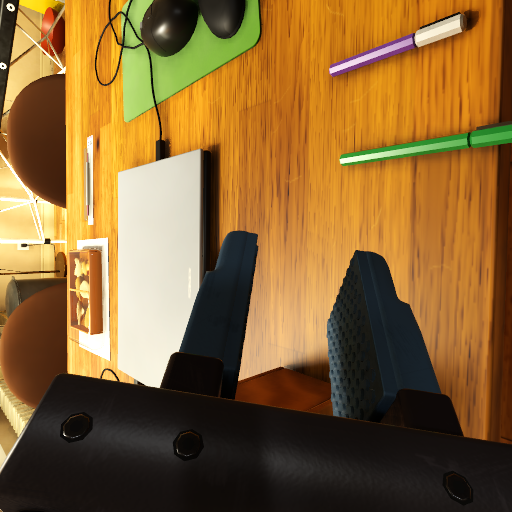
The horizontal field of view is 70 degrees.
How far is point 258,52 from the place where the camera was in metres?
0.371

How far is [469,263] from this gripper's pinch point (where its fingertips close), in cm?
16.4

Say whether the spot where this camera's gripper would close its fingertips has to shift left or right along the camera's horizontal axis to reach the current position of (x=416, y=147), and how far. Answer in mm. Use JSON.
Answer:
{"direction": "right", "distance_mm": 96}

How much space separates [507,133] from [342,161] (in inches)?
4.38

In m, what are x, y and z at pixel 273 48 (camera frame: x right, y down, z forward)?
(0.017, -0.202, 0.356)

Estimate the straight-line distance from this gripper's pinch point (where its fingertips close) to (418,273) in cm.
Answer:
16.6

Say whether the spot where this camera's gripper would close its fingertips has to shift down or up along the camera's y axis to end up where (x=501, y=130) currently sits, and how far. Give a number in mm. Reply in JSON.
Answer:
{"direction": "up", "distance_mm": 83}

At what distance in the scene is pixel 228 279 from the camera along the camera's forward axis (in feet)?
0.322

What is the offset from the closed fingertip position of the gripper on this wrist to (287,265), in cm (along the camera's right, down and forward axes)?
(1.6, -0.1, 21.8)

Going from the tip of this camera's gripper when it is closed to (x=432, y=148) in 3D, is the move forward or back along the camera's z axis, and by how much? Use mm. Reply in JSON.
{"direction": "forward", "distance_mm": 114}

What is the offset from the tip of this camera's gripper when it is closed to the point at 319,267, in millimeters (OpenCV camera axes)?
(42, 0, 192)

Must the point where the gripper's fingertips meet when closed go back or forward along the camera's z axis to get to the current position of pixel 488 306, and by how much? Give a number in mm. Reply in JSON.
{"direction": "forward", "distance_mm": 100}

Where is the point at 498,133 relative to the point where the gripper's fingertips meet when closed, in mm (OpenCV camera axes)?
(129, -82, 85)

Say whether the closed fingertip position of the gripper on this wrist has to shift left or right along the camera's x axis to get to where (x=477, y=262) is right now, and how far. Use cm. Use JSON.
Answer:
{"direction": "right", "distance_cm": 12.8}

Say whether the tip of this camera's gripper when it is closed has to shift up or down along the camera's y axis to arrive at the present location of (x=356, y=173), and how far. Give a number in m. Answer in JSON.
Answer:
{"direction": "up", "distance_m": 0.076}

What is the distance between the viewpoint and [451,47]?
24.3cm

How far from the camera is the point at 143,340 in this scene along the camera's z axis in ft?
1.684

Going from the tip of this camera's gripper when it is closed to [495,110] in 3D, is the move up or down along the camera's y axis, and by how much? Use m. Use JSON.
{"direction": "up", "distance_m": 0.099}
